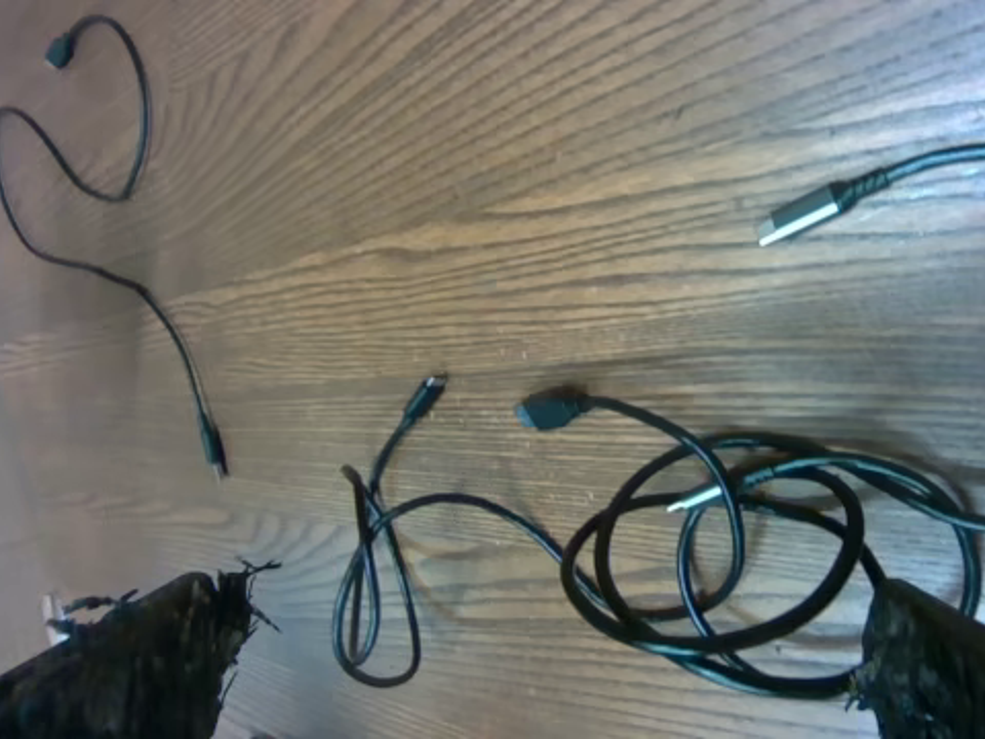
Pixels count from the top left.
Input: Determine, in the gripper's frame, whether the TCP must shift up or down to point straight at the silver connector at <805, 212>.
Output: up
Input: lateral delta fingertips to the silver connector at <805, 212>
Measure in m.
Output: right 0.081 m
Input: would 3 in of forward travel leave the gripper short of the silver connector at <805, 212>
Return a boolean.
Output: true
